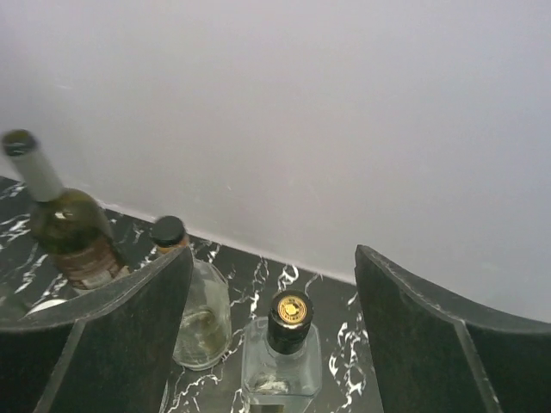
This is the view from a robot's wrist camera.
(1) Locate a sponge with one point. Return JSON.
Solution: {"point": null}
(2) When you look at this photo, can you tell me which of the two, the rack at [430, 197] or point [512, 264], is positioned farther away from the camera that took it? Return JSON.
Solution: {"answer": null}
